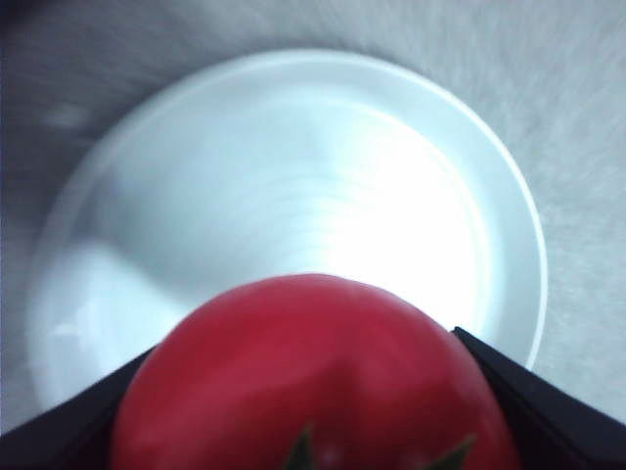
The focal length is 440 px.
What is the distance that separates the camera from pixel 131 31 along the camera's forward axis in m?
0.156

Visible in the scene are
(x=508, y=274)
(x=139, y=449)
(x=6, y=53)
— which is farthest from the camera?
(x=508, y=274)

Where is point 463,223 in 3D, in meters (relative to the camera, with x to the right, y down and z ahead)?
(0.059, -0.005, 0.184)

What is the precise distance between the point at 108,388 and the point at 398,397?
0.060 metres

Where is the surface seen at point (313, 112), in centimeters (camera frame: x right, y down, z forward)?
(-0.3, -4.6, 16.4)

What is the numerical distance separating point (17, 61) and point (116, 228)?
6.5 cm

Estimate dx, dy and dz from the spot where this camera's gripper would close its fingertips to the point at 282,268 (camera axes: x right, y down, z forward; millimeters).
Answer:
(-16, -17, 52)

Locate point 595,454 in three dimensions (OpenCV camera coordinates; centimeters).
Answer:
(4.2, 3.3, 6.7)

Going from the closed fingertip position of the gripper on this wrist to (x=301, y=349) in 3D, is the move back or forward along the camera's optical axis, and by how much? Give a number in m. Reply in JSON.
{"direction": "back", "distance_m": 0.053}

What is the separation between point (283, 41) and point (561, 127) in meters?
0.125

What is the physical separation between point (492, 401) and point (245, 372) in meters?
0.049

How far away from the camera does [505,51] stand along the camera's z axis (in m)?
0.184

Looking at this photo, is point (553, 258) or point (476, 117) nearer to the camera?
point (476, 117)

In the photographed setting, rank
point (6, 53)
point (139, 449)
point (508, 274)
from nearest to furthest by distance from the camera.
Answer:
point (139, 449)
point (6, 53)
point (508, 274)

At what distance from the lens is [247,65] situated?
0.482 ft

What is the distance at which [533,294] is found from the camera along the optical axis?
0.611ft

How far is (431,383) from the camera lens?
7.0cm

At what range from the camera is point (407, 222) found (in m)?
0.181

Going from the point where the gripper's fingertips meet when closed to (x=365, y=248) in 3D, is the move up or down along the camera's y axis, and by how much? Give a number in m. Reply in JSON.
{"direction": "up", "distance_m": 0.024}

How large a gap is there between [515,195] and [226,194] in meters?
0.112

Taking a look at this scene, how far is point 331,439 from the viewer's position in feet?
0.212

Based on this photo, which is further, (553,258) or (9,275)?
(553,258)

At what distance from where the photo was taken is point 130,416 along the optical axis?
73 mm

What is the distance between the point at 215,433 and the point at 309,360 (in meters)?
0.017

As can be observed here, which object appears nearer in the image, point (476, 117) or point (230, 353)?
point (230, 353)

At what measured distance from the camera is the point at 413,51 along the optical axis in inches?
6.91

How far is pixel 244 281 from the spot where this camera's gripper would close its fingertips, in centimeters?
6.0
